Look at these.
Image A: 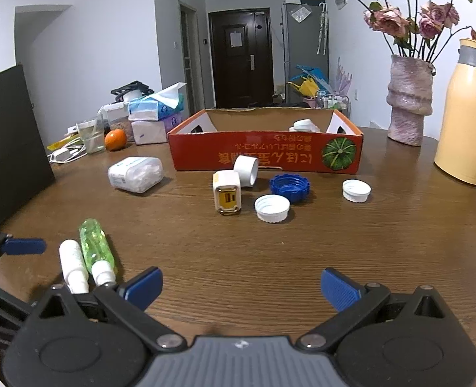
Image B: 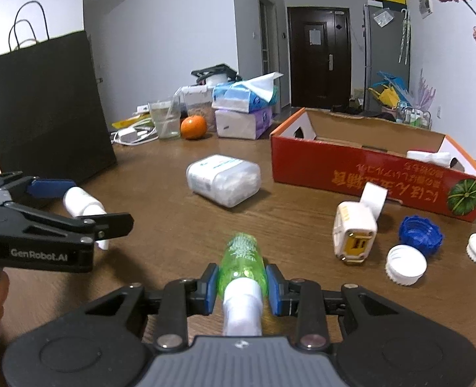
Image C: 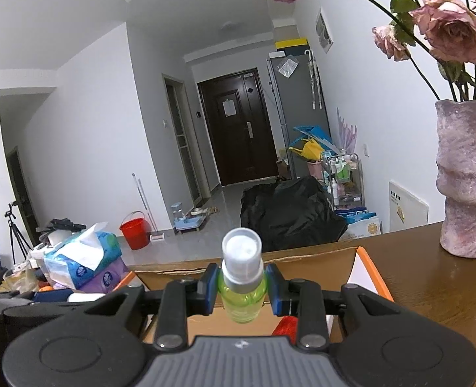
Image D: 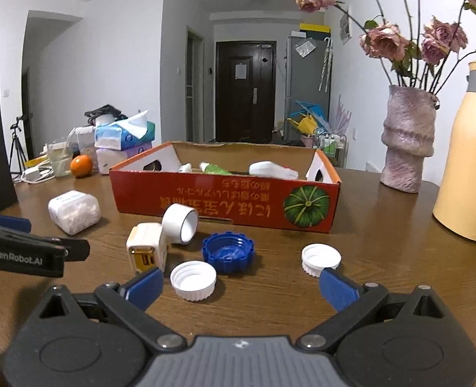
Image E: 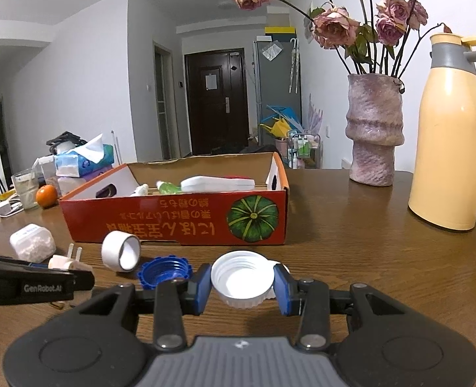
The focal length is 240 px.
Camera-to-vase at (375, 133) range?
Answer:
about 425 mm
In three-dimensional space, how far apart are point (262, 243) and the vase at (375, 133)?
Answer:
about 336 mm
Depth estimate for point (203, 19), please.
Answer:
about 3637 mm
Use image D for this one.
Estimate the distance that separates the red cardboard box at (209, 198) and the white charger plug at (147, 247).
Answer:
about 123 mm
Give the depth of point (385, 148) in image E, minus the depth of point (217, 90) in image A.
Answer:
-4182 mm
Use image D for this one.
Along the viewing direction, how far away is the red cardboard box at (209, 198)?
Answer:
about 317 mm
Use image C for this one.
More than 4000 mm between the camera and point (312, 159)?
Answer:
no
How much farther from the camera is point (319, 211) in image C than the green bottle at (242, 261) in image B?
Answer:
1179 mm
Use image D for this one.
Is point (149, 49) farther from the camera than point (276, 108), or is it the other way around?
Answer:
point (276, 108)
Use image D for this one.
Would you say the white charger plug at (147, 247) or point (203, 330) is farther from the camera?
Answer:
the white charger plug at (147, 247)
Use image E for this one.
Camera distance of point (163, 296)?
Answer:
about 81 mm
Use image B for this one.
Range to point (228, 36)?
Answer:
about 2392 mm
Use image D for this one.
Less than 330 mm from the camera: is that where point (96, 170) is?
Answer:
no
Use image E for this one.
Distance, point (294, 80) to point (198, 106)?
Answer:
about 2364 mm
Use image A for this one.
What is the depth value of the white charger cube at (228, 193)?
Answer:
about 298 mm
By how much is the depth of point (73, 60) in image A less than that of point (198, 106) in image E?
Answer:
2142 mm
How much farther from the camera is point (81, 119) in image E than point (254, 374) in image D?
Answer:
2515 mm
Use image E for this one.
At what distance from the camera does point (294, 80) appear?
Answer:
about 2741 mm
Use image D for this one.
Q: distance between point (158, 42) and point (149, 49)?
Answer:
about 122 mm
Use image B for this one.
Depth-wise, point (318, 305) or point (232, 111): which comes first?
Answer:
point (318, 305)
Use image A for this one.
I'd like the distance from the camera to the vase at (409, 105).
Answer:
about 477 mm
